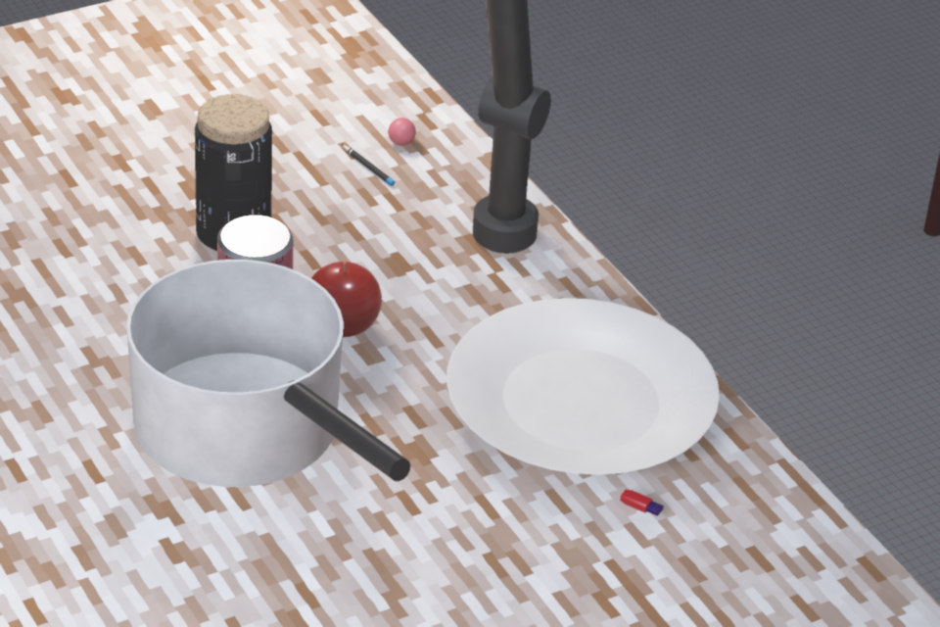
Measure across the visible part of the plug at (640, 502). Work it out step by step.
Real size ~ 3.8 cm
Edge pixels: (622, 494), (660, 511)
Size in pixels = sqrt((660 - 622)**2 + (511 - 494)**2) = 42 px
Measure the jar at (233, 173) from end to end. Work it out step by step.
Real size ~ 12.7 cm
Edge pixels: (233, 94), (233, 219)
Size in pixels = 219 - 94 = 125 px
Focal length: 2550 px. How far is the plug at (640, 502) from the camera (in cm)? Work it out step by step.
Depth = focal length * real size / size in pixels = 2550 * 3.8 / 42 = 230.7 cm
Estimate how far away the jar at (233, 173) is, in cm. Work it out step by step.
Depth = focal length * real size / size in pixels = 2550 * 12.7 / 125 = 259.1 cm
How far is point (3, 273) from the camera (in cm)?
259.2
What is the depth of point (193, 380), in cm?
247.1
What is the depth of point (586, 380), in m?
2.504
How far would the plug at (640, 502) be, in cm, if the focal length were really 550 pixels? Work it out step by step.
Depth = focal length * real size / size in pixels = 550 * 3.8 / 42 = 49.8 cm
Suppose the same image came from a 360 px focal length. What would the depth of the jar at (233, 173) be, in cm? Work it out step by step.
Depth = focal length * real size / size in pixels = 360 * 12.7 / 125 = 36.6 cm
